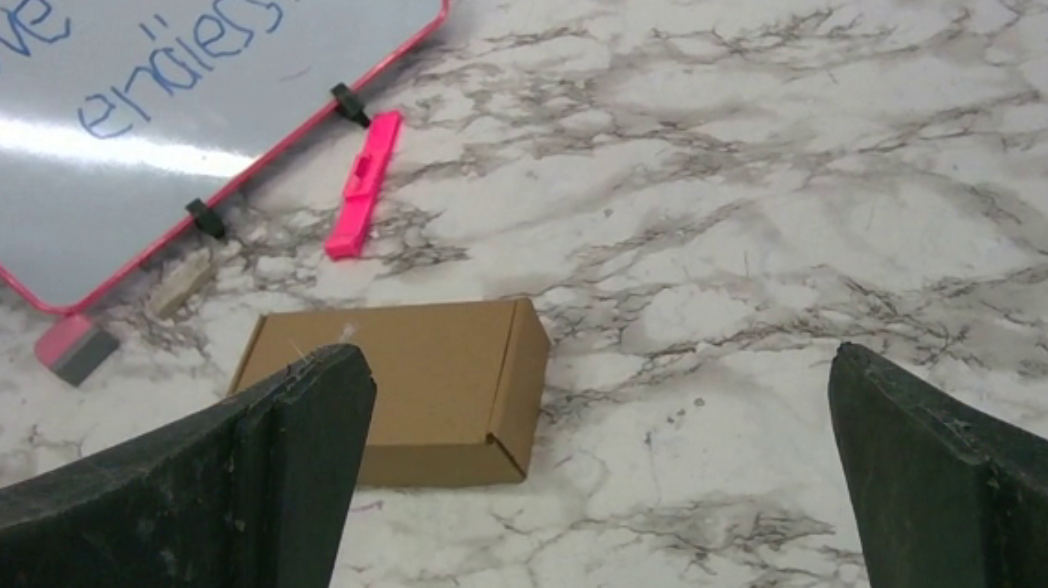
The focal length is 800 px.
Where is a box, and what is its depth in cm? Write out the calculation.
Pixel: (455, 355)
Opposite edges: (387, 307), (397, 486)
Size in the image = sqrt((397 - 387)^2 + (486 - 307)^2) = 179 px
Real size ≈ 10.5 cm
Distance = focal length * real size / size in the image = 800 * 10.5 / 179 = 46.9 cm
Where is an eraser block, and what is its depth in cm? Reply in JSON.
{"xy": [76, 346], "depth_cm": 58.1}
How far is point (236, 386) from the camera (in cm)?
47.9
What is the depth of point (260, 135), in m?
0.661
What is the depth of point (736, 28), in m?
0.656
